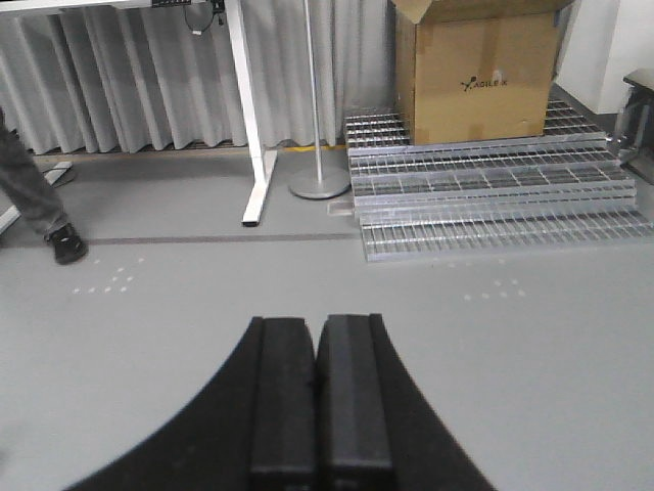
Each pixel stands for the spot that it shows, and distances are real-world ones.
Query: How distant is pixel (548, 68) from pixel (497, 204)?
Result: 49.7 cm
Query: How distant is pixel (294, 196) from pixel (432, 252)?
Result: 65.2 cm
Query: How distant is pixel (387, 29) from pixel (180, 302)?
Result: 154.6 cm
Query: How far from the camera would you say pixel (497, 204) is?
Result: 173.9 cm
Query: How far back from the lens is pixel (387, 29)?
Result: 230.8 cm
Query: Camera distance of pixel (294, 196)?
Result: 206.4 cm
